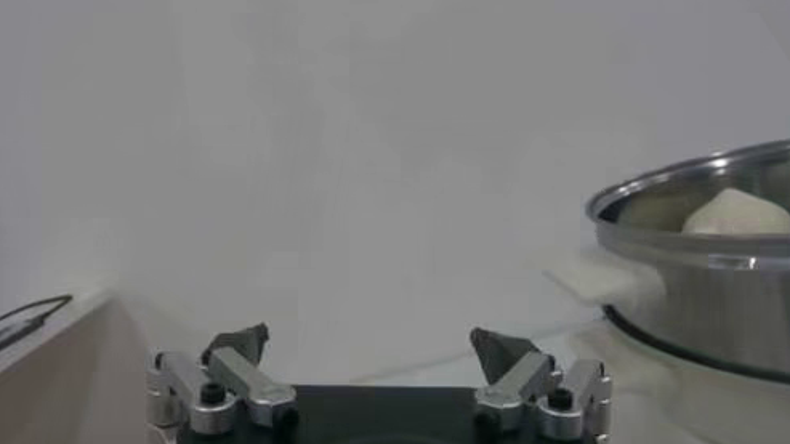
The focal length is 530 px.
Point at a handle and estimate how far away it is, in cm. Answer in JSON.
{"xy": [600, 278], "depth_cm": 31.9}
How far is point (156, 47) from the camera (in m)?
0.650
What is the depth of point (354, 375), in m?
0.699
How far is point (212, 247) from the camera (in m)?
0.680
